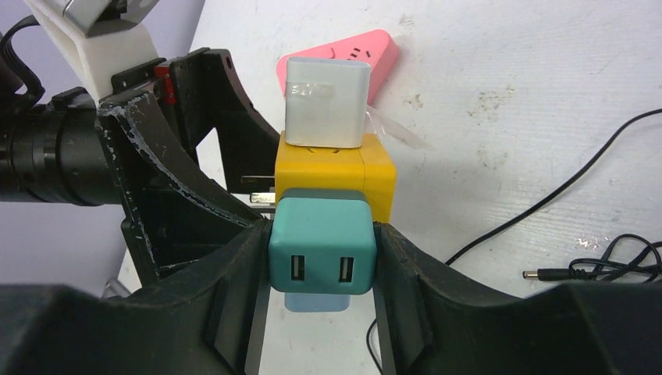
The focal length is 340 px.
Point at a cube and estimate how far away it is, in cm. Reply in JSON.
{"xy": [336, 168], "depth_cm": 16.0}
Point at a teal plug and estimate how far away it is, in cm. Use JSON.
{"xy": [322, 244], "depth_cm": 12.1}
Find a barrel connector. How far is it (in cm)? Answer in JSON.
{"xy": [539, 275], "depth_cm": 22.3}
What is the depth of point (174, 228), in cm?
15.5
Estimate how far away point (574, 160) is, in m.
0.233
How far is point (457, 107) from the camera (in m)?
0.295
